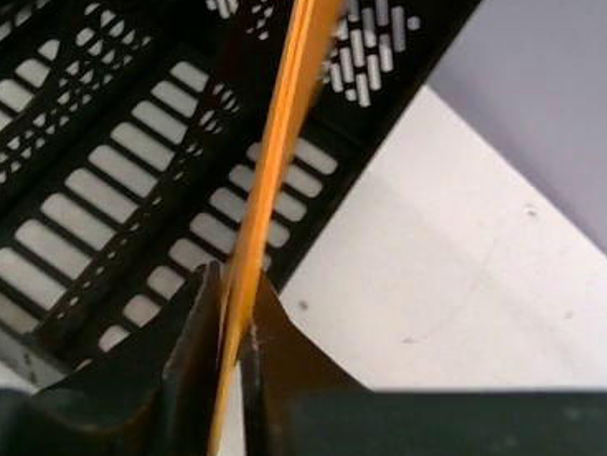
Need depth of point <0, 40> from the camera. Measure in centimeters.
41.6 centimeters
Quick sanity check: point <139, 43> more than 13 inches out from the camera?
yes
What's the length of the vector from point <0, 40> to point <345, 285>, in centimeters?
28.4 centimeters
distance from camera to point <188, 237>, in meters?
0.413 meters
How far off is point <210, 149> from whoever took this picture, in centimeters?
41.6 centimeters
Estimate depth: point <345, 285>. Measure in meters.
0.438 meters
